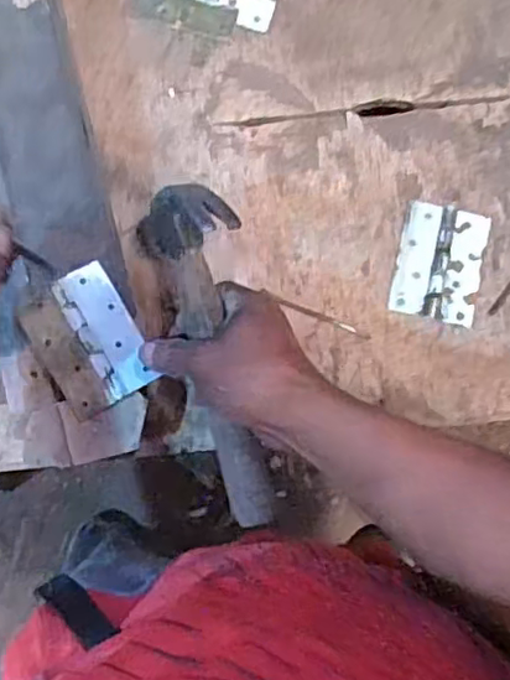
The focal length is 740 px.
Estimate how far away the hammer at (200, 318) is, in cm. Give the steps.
Edge pixels: (161, 187), (271, 523)
Physical size across the line of sight ≈ 23.6 cm
Size in the image = sqrt((271 - 161)^2 + (523 - 187)^2) = 354 px
Distance = focal length * physical size / size in the image = 740 * 23.6 / 354 = 49.3 cm
